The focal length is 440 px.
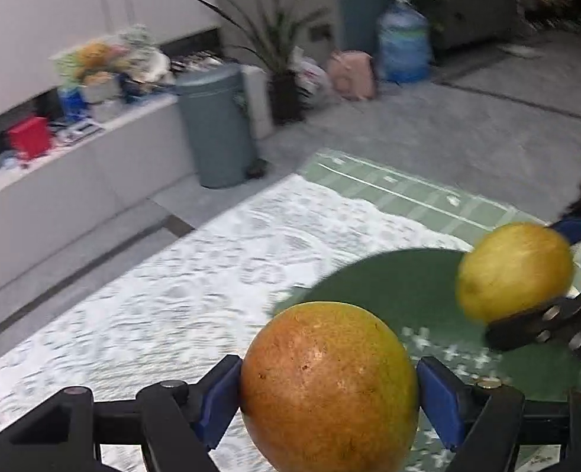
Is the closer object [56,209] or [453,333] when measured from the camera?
[453,333]

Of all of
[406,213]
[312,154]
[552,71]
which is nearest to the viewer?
[406,213]

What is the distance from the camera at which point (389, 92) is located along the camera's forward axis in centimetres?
216.5

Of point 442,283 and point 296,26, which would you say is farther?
point 296,26

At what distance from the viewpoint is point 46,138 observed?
53.78 inches

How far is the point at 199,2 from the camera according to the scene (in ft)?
5.574

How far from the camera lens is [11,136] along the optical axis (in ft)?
4.305

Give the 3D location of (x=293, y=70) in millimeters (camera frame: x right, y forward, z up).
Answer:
(1, 1922, 754)

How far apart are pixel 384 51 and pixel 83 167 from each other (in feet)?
5.501

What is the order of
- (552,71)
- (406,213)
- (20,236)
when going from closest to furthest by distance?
(406,213)
(20,236)
(552,71)

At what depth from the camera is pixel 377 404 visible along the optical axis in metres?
0.116

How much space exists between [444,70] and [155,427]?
9.041 feet

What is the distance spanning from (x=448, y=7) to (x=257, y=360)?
283.5cm

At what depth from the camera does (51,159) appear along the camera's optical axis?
1.300 m

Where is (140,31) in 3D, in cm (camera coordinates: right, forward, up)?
(-61.1, 156.1, 81.4)

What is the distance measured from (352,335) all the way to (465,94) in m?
2.218

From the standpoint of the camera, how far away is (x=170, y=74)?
162.9 cm

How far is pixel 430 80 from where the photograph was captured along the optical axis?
227.9 centimetres

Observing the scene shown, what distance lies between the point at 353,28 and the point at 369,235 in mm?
2201

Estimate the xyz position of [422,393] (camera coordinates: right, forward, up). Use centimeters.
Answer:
(4.1, 12.8, -5.0)

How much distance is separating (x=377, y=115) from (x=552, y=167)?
2.727 feet

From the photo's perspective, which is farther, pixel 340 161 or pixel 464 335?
pixel 340 161

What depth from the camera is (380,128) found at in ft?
5.947
